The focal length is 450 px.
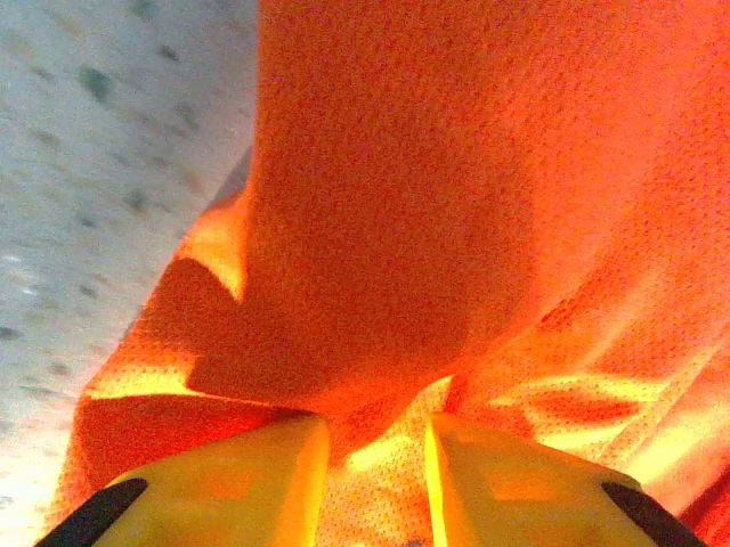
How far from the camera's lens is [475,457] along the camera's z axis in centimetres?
7.0

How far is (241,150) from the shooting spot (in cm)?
6.5

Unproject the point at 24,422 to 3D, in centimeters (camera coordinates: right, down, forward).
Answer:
(-5.6, 2.5, 7.2)

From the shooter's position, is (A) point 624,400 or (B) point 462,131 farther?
(A) point 624,400

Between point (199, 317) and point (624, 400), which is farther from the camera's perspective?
point (624, 400)

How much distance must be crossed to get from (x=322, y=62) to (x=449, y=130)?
22 mm

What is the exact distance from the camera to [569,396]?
0.095 m

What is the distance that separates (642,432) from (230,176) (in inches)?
4.51

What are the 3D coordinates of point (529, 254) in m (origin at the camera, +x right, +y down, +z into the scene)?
(0.030, -0.003, 0.079)

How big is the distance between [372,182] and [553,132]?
31mm

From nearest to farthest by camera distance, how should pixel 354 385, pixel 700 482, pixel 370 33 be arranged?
pixel 370 33 → pixel 354 385 → pixel 700 482

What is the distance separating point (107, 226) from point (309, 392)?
0.044 metres

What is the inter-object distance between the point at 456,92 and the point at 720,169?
0.054m

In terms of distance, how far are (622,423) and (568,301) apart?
0.033 meters

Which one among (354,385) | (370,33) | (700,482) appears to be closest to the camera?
(370,33)

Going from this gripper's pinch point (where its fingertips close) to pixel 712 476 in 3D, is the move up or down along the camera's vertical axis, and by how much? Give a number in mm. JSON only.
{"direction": "down", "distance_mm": 26}

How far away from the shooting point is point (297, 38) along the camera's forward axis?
61mm

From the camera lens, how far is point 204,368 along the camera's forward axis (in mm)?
78

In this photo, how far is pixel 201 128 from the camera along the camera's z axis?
6.3cm

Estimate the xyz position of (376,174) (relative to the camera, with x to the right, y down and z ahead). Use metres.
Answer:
(0.002, -0.016, 0.071)

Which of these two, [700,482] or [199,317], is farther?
[700,482]

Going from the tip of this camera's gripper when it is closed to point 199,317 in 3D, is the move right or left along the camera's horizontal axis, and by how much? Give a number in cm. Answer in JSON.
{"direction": "left", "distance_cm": 2.9}

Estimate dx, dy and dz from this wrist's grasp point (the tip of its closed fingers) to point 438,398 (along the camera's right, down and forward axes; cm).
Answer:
(1.4, -0.7, 0.2)

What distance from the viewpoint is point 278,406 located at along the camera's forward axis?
84mm

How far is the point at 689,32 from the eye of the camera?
70 mm

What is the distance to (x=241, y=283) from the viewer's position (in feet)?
0.244

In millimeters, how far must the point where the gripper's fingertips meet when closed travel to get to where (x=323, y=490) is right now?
17
